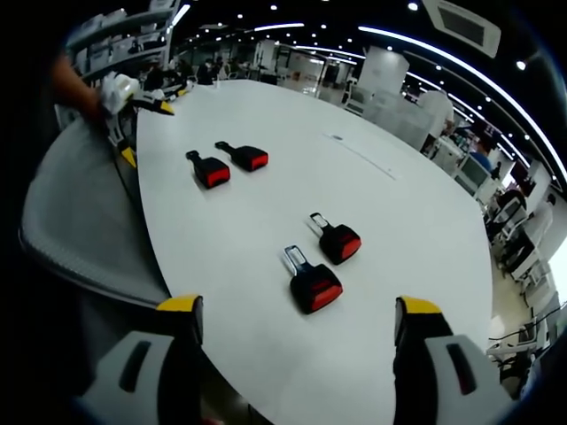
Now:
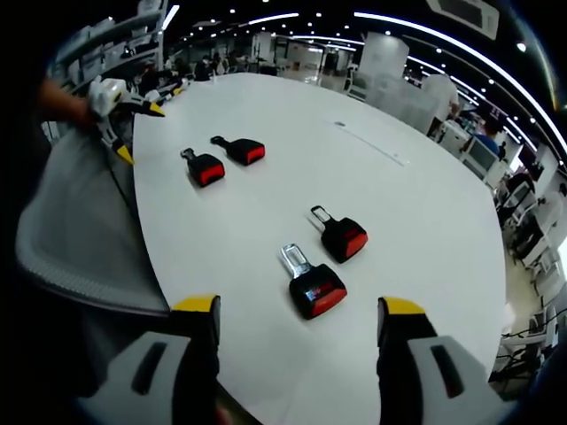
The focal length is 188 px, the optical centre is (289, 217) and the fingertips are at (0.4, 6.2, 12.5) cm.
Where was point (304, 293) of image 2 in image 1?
[304, 290]
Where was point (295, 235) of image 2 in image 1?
[294, 238]
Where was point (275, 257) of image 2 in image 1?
[276, 257]
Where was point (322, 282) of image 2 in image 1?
[320, 280]
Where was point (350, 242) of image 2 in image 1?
[345, 246]
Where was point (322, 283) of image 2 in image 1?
[321, 281]
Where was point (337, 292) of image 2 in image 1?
[334, 290]
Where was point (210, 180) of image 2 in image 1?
[216, 182]
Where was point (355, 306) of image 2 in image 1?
[350, 304]
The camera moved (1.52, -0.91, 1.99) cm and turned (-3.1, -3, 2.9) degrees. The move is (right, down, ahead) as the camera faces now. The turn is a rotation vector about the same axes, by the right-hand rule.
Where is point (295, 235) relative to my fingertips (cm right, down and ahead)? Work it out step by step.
In image 1: (294, 238)
Lens distortion: small
With the camera's turn undone = (294, 238) rotated by (3.1, 3, -2.9) degrees = (305, 227)
Parallax in x = 305 − 295 = 10 px
Pixels from centre = 305 − 289 = 16 px
Depth = (focal length × move right − pixels from centre × move ahead) / parallax = (188 × 1.52 − 16 × 1.99) / 10 = (285.76 − 31.84) / 10 = 253.92 / 10 = 25.4 cm
Right of the camera = (x − centre x) × depth / focal length = (295 − 289) × 25.4 / 188 = 0.8 cm
Down from the camera = (y − centre y) × depth / focal length = (235 − 217) × 25.4 / 188 = 2.4 cm
From the fingertips = (right, down, depth) − fingertips = (0.8, 2.4, 25.4) − (0.4, 6.2, 12.5) = (0.4, -3.8, 12.9) cm
Between the fingers? no
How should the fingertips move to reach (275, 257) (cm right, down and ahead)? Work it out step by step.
In image 1: (276, 257)
Lens distortion: small
With the camera's turn undone = (276, 257) rotated by (3.1, 3, -2.9) degrees = (288, 247)
Parallax in x = 288 − 275 = 13 px
Pixels from centre = 288 − 289 = -1 px
Depth = (focal length × move right − pixels from centre × move ahead) / parallax = (188 × 1.52 − (-1) × 1.99) / 13 = (285.76 − (-1.99)) / 13 = 287.75 / 13 = 22.1 cm
Right of the camera = (x − centre x) × depth / focal length = (275 − 289) × 22.1 / 188 = -1.6 cm
Down from the camera = (y − centre y) × depth / focal length = (257 − 217) × 22.1 / 188 = 4.7 cm
From the fingertips = (right, down, depth) − fingertips = (-1.6, 4.7, 22.1) − (0.4, 6.2, 12.5) = (-2.0, -1.5, 9.6) cm
Between the fingers? no
